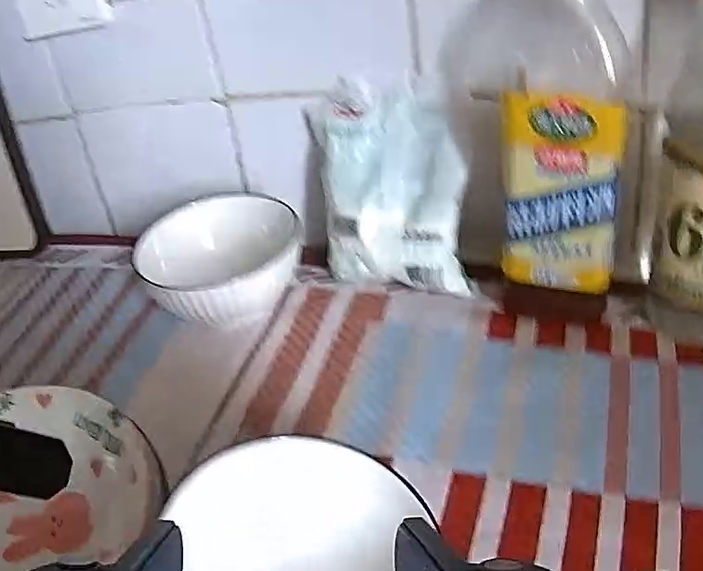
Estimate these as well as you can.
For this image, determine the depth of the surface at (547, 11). 14.9 inches.
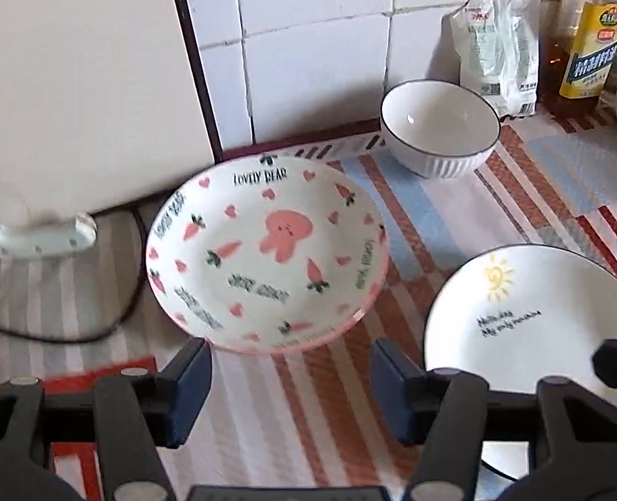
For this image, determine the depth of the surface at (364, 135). 21.0 inches.
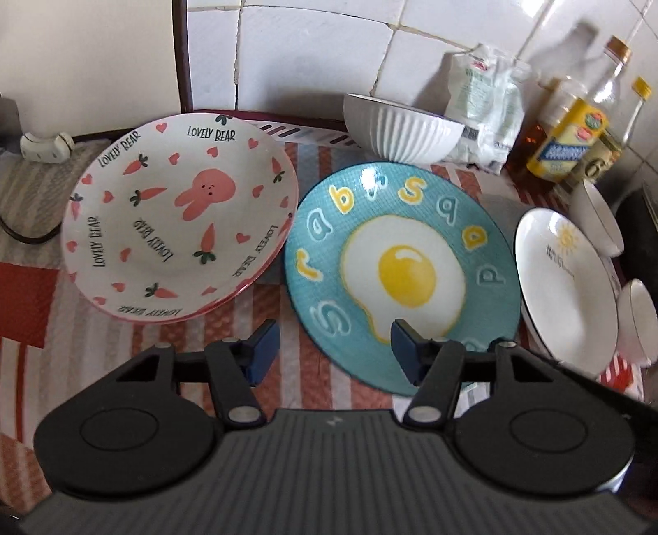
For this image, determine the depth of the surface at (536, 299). 10.5 inches.
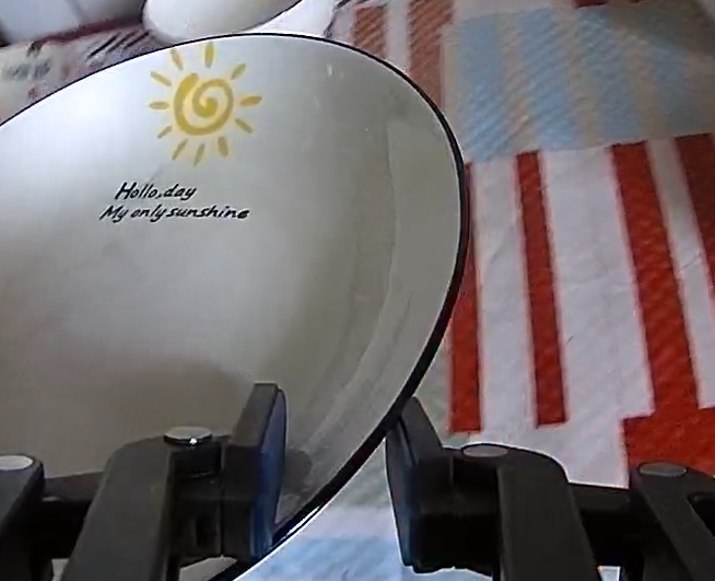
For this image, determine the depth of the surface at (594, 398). 12.4 inches.
